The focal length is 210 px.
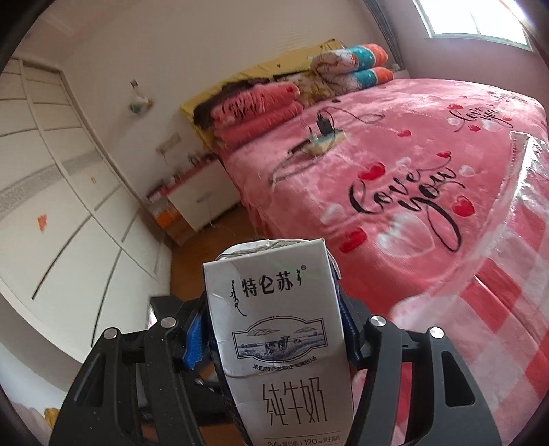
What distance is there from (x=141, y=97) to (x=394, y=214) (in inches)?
78.22

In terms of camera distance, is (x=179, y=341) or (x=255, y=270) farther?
(x=255, y=270)

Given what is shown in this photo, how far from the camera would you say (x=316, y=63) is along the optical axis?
144.9 centimetres

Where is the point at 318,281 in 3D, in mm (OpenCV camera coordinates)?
(18, 23, 87)

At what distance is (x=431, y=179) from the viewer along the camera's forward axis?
36.6cm

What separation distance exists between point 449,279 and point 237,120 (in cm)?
140.2

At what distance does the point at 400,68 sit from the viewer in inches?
67.60

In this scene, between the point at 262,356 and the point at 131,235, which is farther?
the point at 131,235

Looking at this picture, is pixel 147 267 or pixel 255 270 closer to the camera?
pixel 255 270

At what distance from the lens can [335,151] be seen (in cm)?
68.6

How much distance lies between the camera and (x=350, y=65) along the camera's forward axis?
124.5 centimetres

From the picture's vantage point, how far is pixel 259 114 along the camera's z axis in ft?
4.233

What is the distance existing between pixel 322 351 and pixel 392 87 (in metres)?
1.734

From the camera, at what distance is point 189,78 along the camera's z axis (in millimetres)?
1451

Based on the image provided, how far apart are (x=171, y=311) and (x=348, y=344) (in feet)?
0.447

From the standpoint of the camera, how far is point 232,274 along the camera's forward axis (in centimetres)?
9.1

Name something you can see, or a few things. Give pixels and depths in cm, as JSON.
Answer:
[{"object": "grey milk carton", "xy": [278, 329], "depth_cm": 8.1}]

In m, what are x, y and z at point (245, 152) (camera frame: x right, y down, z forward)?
(-0.183, -0.446, 1.209)
